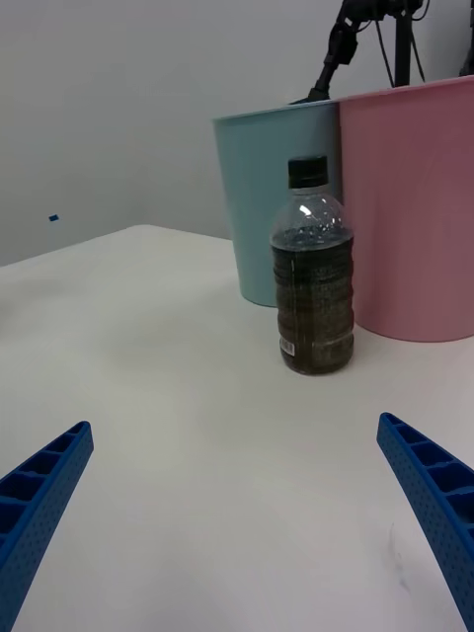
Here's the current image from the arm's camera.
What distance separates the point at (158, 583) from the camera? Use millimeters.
It's 206 mm away.
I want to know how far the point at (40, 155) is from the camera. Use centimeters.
130.1 cm, roughly.
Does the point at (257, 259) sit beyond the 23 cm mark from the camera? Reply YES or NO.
YES
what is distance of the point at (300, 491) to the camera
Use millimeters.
About 246 mm from the camera.
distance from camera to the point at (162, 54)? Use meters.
Maybe 1.462 m.
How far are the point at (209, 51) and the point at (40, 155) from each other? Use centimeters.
Around 82.7 cm.
